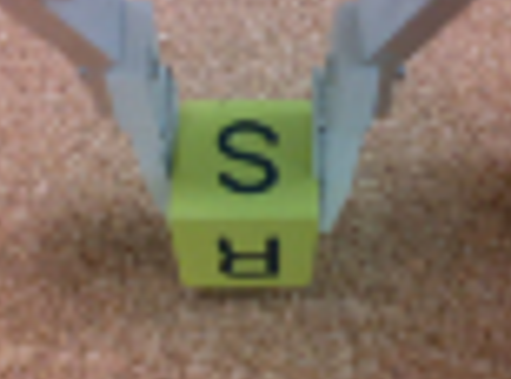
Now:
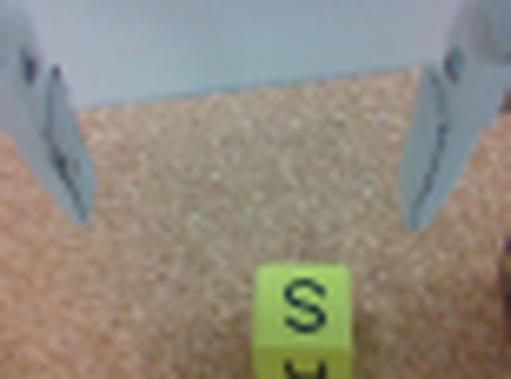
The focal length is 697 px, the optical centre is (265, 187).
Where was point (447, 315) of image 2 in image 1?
[451, 202]
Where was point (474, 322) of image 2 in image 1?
[486, 211]
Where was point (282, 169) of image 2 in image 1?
[247, 31]
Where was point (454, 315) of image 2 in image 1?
[460, 202]
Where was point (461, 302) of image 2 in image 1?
[469, 187]
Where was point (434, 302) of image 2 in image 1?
[434, 186]
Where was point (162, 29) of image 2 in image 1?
out of view
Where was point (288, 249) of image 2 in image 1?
hidden
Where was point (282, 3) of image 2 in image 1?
out of view
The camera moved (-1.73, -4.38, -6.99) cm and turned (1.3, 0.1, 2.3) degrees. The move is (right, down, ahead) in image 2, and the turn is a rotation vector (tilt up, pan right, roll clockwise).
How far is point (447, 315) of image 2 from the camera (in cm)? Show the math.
In image 1: (451, 202)
Lens distortion: small
With the camera's turn undone = (451, 202) rotated by (-1.3, -0.1, -2.3) degrees = (451, 210)
Shift in y = 210 - 315 = -105 px
Pixels from centre = 210 - 187 = 23 px
Depth = (focal length * move down - pixels from centre * move ahead) / shift = (697 * (-4.38) - 23 * (-6.99)) / (-105) = (-3052.86 - (-160.77)) / (-105) = -2892.09 / (-105) = 27.5 cm
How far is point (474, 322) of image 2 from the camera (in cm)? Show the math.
In image 1: (486, 211)
Lens distortion: small
With the camera's turn undone = (486, 211) rotated by (-1.3, -0.1, -2.3) degrees = (486, 218)
Shift in y = 218 - 322 = -104 px
Pixels from centre = 218 - 187 = 31 px
Depth = (focal length * move down - pixels from centre * move ahead) / shift = (697 * (-4.38) - 31 * (-6.99)) / (-104) = (-3052.86 - (-216.69)) / (-104) = -2836.17 / (-104) = 27.3 cm
